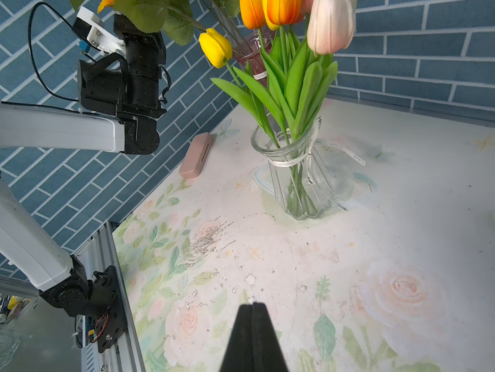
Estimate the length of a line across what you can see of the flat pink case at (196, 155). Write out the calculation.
Real size ≈ 16.2 cm
Opposite edges: (186, 178), (207, 132)
Apparent size = sqrt((207 - 186)^2 + (178 - 132)^2) = 51 px
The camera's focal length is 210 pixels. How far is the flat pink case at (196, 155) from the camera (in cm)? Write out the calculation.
Distance = focal length * real size / apparent size = 210 * 16.2 / 51 = 66.7 cm
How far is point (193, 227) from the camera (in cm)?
53.8
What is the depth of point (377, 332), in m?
0.282
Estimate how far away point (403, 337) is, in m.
0.269
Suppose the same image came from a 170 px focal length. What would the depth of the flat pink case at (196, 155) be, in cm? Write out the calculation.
Distance = focal length * real size / apparent size = 170 * 16.2 / 51 = 54.0 cm
